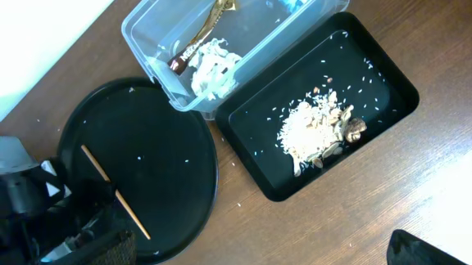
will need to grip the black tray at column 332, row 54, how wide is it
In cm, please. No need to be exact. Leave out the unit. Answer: 19
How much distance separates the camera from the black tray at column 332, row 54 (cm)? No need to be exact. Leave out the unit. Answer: 44
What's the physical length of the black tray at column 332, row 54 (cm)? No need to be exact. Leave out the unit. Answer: 28
